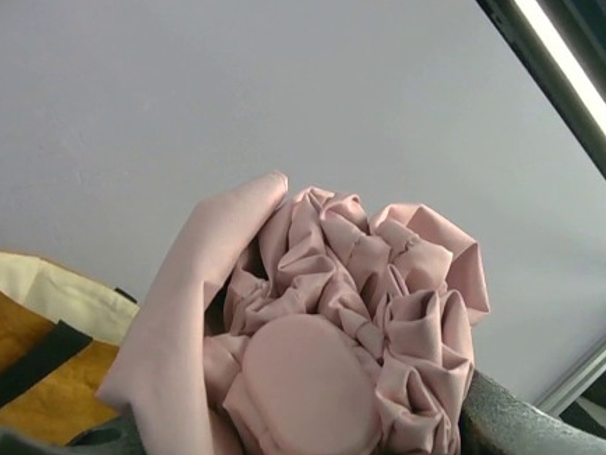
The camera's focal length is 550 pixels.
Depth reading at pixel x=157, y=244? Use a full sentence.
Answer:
Pixel x=157, y=244 has a depth from the camera of 80.9 cm.
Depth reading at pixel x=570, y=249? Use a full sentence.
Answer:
Pixel x=570, y=249 has a depth from the camera of 88.5 cm.
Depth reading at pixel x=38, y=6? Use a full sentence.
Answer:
Pixel x=38, y=6 has a depth from the camera of 78.5 cm.
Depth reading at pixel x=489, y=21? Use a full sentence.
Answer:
Pixel x=489, y=21 has a depth from the camera of 86.5 cm.
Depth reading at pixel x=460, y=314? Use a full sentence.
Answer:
Pixel x=460, y=314 has a depth from the camera of 9.6 cm.
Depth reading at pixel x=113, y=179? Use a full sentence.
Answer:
Pixel x=113, y=179 has a depth from the camera of 80.2 cm.
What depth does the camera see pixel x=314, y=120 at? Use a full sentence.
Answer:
The distance between the camera and pixel x=314, y=120 comes out to 83.3 cm.
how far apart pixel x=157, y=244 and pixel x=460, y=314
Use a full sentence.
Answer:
Going straight from pixel x=157, y=244 to pixel x=460, y=314 covers 75.1 cm.
